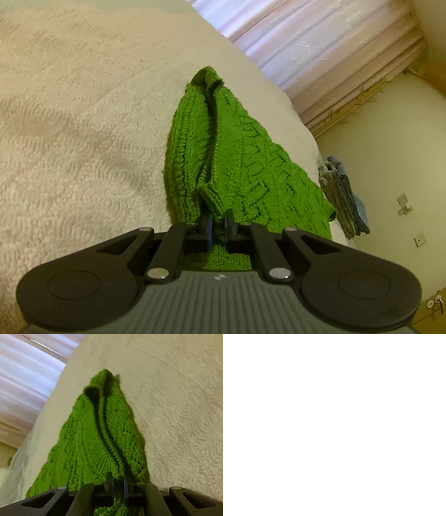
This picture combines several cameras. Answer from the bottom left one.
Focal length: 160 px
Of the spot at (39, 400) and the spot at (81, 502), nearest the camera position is the spot at (81, 502).
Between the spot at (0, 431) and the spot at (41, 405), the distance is 0.75 m.
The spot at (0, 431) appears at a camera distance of 1.93 m.
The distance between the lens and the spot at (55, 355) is 1.69 m.
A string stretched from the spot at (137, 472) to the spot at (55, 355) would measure 1.88 m.
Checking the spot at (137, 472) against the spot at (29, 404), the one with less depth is the spot at (137, 472).
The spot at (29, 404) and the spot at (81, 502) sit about 2.13 m from each other.
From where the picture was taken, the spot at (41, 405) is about 1.97 m away.
